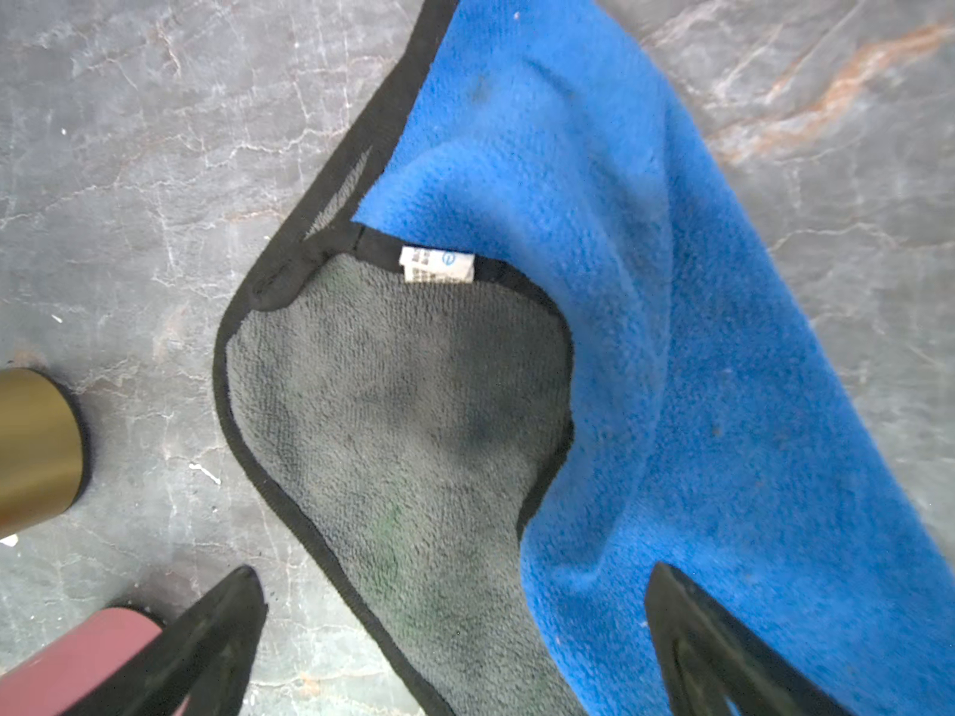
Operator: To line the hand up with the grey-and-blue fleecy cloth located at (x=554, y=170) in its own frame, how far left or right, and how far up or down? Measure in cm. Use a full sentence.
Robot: In the gripper's own frame, pointing the fingers straight at the grey-and-blue fleecy cloth located at (x=554, y=170) calls for a shift of 2.3cm to the right and 8.2cm up.
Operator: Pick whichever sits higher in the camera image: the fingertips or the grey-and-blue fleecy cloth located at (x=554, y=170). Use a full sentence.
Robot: In the camera image, the grey-and-blue fleecy cloth located at (x=554, y=170) appears higher than the fingertips.
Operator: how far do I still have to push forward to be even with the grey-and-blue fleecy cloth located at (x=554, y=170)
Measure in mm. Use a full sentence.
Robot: For the fingertips to be even with the grey-and-blue fleecy cloth located at (x=554, y=170), the arm must advance 44mm.
